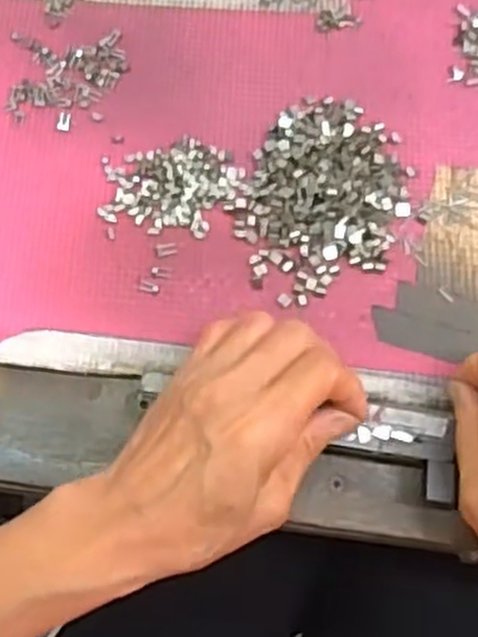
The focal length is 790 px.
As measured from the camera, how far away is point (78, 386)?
405mm

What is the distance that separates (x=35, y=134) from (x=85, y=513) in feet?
0.71

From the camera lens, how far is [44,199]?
42.1cm

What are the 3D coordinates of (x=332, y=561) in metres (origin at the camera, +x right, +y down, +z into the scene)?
(0.063, 0.166, 0.562)

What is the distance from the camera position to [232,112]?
1.453 ft

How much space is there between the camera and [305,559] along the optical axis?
1.854ft

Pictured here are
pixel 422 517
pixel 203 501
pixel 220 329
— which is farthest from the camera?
pixel 422 517

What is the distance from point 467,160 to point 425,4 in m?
0.10

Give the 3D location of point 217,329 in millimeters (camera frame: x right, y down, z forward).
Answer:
(-11, 5, 366)

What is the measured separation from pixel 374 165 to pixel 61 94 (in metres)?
0.18

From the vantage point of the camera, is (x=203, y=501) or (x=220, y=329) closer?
(x=203, y=501)

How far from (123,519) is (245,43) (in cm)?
27.9

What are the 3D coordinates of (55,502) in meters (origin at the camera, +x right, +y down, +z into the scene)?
(-0.078, 0.078, 0.334)

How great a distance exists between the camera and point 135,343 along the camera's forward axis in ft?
1.32

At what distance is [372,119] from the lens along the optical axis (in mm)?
442

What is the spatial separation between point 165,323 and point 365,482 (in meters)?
0.13

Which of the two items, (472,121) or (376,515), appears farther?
(472,121)

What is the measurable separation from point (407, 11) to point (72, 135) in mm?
209

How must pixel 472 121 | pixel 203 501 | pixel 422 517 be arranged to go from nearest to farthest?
1. pixel 203 501
2. pixel 422 517
3. pixel 472 121

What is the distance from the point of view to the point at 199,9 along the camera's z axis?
45.6 centimetres

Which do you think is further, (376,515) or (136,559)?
(376,515)

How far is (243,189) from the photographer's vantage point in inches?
16.72

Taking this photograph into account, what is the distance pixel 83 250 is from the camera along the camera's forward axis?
1.357 ft
